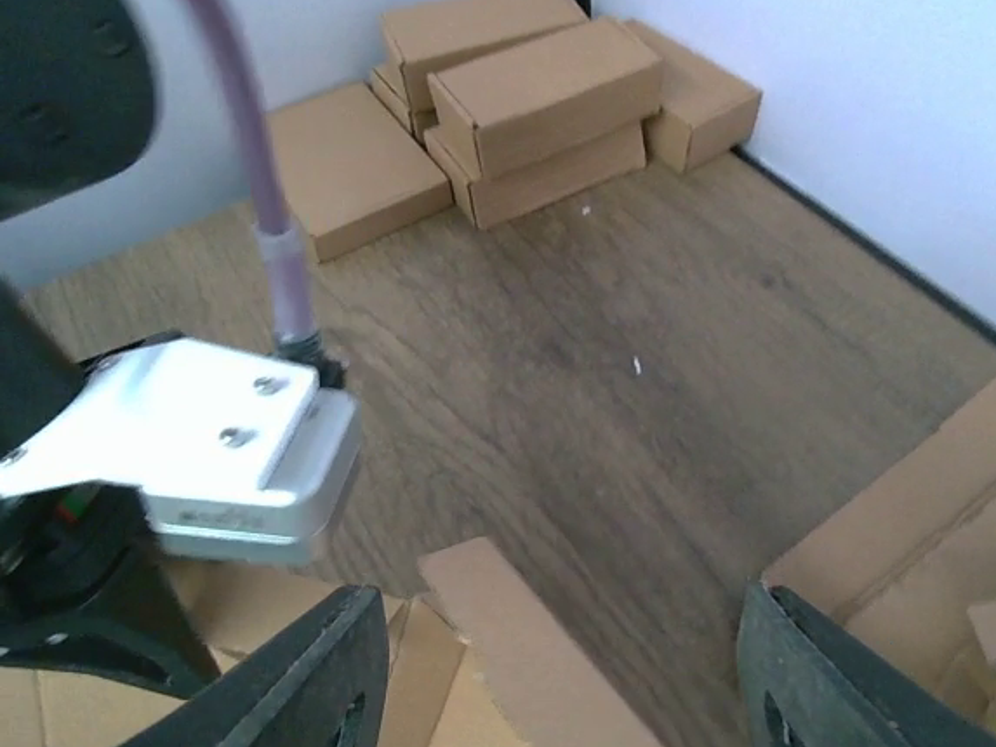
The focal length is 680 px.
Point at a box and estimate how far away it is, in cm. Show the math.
Position in the image: (524, 103)
Opposite edges: (441, 134), (657, 57)
Size in the image = sqrt((657 - 441)**2 + (134 - 57)**2) = 229 px
Real size ~ 20.0 cm
Depth = focal length * real size / size in the image = 680 * 20.0 / 229 = 59.4 cm
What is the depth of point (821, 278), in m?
0.571
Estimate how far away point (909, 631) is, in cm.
39.4
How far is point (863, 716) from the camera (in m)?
0.063
